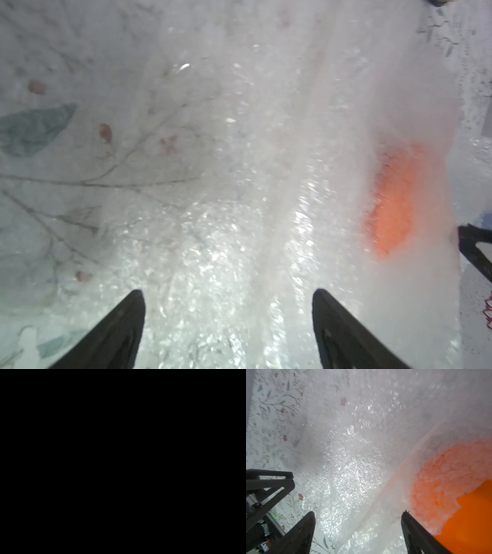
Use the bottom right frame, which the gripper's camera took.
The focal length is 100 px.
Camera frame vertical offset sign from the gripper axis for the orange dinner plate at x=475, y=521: Down
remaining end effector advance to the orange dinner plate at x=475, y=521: 3 centimeters
